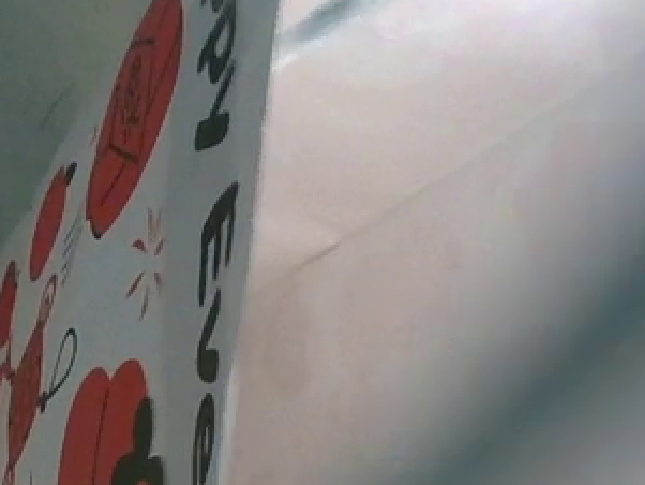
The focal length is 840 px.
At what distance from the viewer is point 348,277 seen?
0.299 metres

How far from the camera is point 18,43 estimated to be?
17.07 inches

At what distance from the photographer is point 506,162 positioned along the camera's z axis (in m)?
0.278

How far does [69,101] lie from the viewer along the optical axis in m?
0.444

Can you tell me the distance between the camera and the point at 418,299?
0.294 meters

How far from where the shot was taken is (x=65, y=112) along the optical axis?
43.9 centimetres

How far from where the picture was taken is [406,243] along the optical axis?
0.964 feet

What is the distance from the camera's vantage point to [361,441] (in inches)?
11.23

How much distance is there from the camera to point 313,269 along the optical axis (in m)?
0.301
